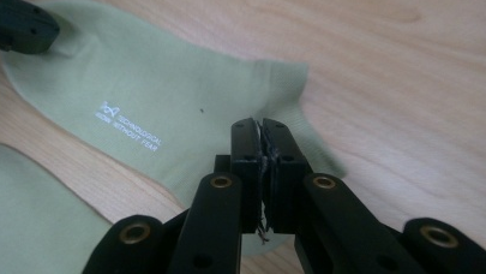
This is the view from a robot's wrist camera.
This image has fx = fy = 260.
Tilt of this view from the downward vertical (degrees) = 15
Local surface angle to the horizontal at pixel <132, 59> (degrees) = 4
